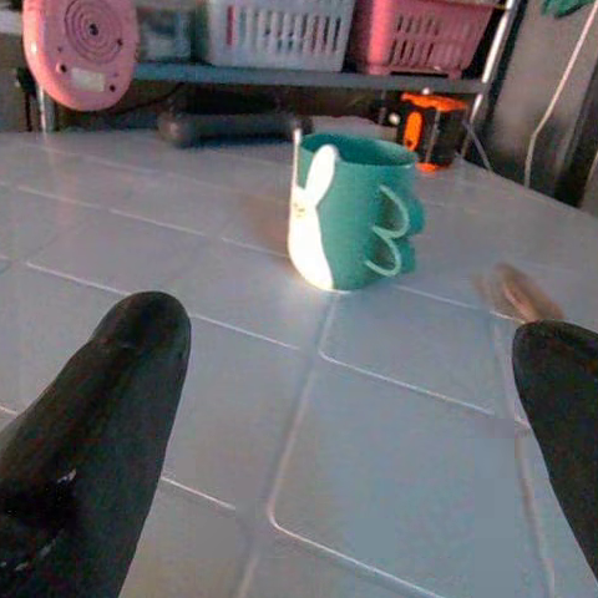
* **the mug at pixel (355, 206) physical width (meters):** 0.087
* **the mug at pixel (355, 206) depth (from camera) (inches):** 12.0
